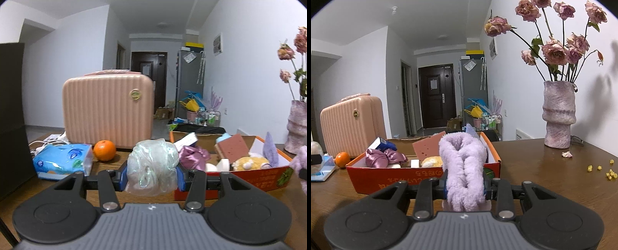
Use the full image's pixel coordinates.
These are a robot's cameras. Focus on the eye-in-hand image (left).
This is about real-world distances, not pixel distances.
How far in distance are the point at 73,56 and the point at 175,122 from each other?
8.238ft

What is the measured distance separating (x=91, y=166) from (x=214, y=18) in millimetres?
2779

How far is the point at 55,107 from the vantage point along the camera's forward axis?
262.1 centimetres

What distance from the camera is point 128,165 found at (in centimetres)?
12.8

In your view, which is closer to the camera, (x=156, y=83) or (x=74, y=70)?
(x=74, y=70)

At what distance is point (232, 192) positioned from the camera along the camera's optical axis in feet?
0.220

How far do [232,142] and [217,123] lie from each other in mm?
1753

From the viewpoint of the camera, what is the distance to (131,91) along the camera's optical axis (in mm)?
390

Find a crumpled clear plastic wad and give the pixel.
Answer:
(152,169)

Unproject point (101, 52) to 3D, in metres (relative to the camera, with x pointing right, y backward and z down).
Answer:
(-0.962, -2.293, -1.433)

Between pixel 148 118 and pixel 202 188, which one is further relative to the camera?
pixel 148 118

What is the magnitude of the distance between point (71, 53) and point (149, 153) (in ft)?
10.218

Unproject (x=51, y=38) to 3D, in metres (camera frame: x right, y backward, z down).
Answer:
(-2.295, -2.171, -2.047)

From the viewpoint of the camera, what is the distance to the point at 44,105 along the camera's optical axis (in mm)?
2615

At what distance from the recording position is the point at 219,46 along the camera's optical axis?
5.776 feet

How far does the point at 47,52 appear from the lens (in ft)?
7.406

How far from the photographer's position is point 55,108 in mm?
2624

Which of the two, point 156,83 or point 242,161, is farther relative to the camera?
point 156,83
